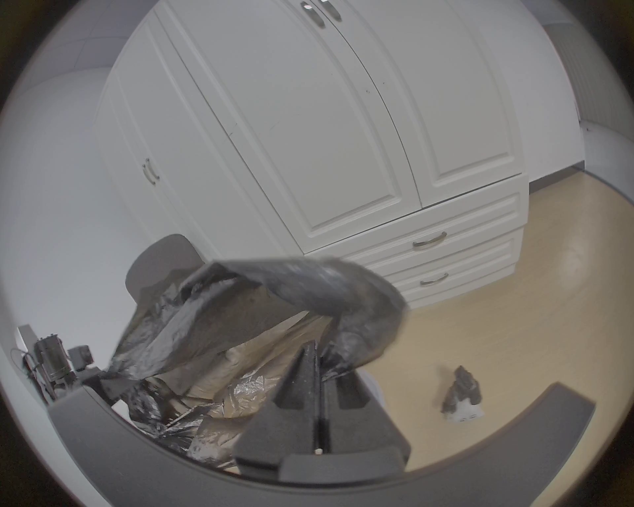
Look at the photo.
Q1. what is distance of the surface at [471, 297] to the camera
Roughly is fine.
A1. 0.55 m.

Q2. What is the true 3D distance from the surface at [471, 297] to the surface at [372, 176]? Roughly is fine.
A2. 0.64 m.

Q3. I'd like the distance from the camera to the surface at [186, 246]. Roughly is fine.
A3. 0.60 m.

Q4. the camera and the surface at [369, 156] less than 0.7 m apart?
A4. Yep.

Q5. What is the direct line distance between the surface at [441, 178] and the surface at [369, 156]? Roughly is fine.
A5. 0.21 m.

